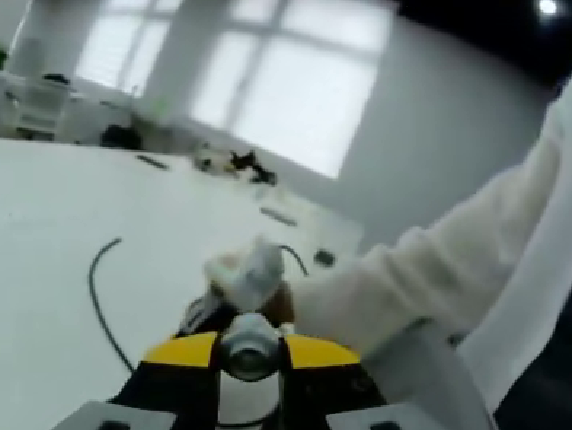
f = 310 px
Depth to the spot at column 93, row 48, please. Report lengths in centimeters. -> Around 303.9 cm.
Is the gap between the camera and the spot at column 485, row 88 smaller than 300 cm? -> yes
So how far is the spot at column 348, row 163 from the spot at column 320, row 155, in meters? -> I get 0.243 m.
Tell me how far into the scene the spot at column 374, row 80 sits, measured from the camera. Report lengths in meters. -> The spot at column 374, row 80 sits about 2.322 m away.
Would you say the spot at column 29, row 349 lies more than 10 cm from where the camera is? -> yes
